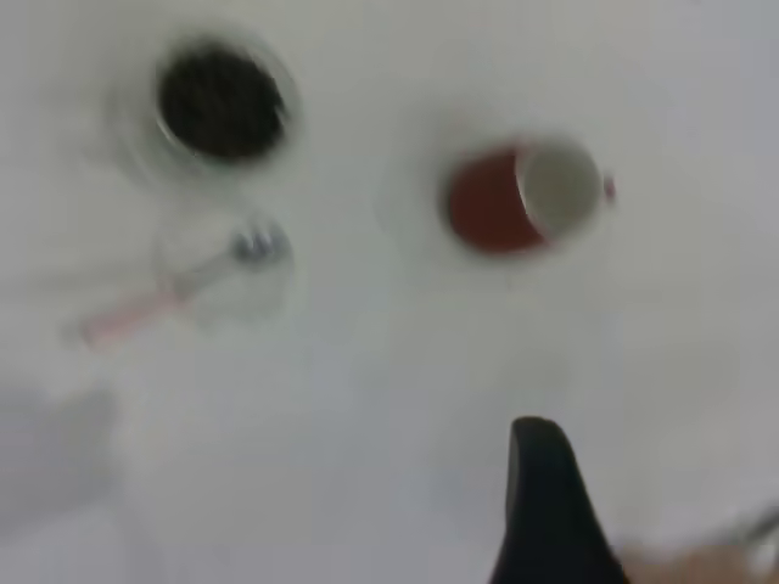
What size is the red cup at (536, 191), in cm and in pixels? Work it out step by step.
True size: about 11.3 cm
Endpoints: (449, 221), (598, 171)
Size in pixels = sqrt((598 - 449)^2 + (221 - 171)^2) = 157 px
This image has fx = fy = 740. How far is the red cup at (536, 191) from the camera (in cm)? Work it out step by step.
Depth = focal length * true size / size in pixels = 740 * 11.3 / 157 = 53.3 cm
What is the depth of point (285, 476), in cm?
49.3
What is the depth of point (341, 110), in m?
0.541
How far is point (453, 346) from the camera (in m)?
0.567
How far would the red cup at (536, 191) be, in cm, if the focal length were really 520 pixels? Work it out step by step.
Depth = focal length * true size / size in pixels = 520 * 11.3 / 157 = 37.4 cm
